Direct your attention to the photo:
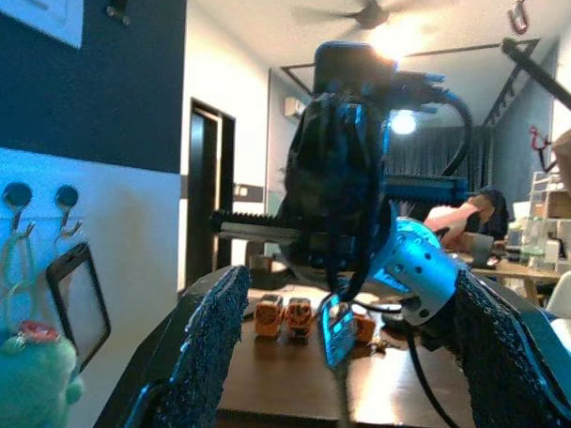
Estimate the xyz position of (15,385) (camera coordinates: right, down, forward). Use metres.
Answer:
(-0.185, 0.118, 0.260)

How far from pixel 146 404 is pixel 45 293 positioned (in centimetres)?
29.9

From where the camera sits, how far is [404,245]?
26.1 centimetres

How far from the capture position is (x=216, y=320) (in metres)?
0.088

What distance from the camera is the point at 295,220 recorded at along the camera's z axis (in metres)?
0.176

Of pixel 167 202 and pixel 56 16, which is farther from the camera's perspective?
pixel 167 202

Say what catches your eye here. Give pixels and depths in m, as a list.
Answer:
- green plush toy (27, 376): 0.265 m

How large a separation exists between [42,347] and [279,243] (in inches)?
8.66

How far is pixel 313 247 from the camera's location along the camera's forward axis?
0.572 feet

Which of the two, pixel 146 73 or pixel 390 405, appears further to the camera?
pixel 390 405

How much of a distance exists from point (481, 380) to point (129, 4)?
467 millimetres

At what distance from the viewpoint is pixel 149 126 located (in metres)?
0.437

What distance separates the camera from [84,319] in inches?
13.32

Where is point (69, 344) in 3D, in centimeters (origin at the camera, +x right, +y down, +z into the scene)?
(-17.5, 10.6, 30.7)

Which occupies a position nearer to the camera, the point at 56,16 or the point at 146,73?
the point at 56,16

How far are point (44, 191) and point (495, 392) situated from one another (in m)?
0.340

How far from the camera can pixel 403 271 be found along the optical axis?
263 mm

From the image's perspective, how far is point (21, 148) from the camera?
0.969 ft
